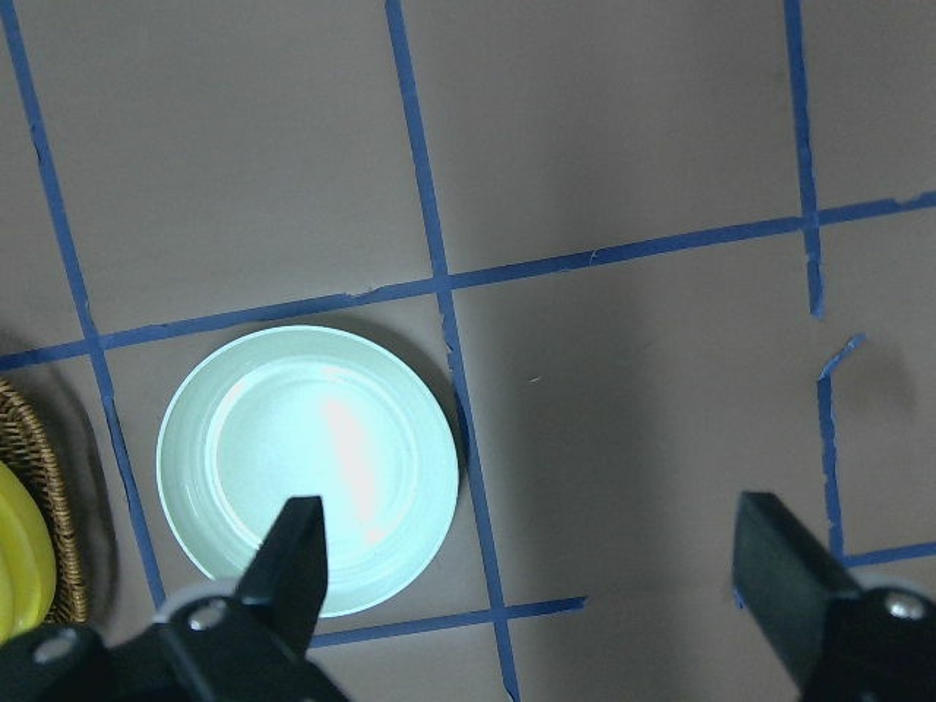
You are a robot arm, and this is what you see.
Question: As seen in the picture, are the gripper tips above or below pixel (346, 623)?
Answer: The gripper tips appear above pixel (346, 623) in the picture.

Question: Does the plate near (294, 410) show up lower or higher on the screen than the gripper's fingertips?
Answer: In the picture, the plate near (294, 410) appears higher than the gripper's fingertips.

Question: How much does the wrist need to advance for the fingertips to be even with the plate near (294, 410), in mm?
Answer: I'd say 289 millimetres.

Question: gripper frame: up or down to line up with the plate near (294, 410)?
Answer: It's down.

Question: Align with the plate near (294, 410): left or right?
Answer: Left.

